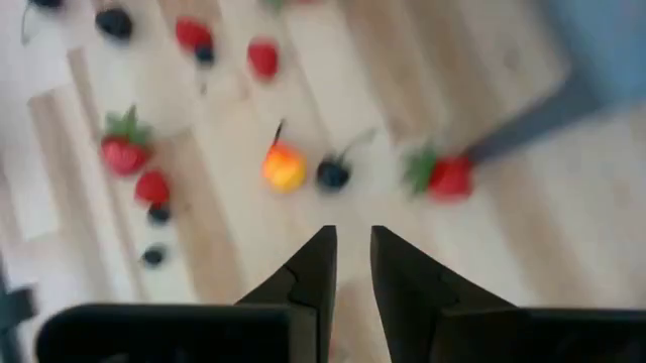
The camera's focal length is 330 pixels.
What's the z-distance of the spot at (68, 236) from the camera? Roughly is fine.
256 millimetres
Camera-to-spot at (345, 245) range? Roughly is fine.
236 millimetres
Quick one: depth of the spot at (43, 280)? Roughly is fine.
254 millimetres
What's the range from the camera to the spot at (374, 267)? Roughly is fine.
97 millimetres
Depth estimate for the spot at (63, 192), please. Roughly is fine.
260 millimetres
